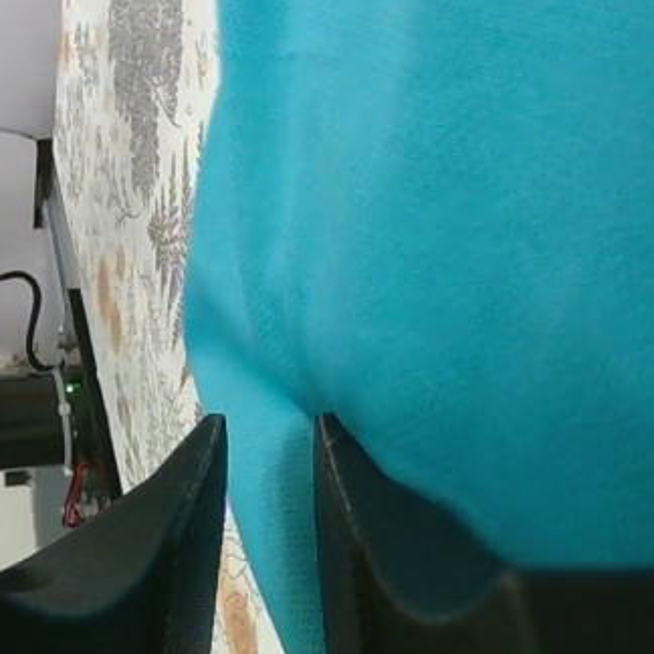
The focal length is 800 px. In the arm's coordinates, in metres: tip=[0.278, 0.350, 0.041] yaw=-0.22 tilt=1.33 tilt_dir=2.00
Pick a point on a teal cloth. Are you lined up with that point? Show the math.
Teal cloth: pixel (560, 208)
Going straight down, the gripper lands at: (295, 428)
Offset right in the image ≈ 0.063 m
Offset up in the image ≈ 0.033 m
Image right, in the arm's axes = (cos(yaw), sin(yaw)) = (cos(-0.22), sin(-0.22)) = (0.976, -0.218)
Image up, in the arm's axes = (-sin(yaw), cos(yaw)) = (0.218, 0.976)
Move = offset right * image right + offset up * image up = 0.063 * (0.976, -0.218) + 0.033 * (0.218, 0.976) = (0.069, 0.018) m
Goal = tip + move = (0.278, 0.350) + (0.069, 0.018) = (0.347, 0.368) m
Distance to move = sqrt(0.069^2 + 0.018^2) = 0.071 m
Lined up (within 0.02 m)? 0.071 >= 0.02, so no
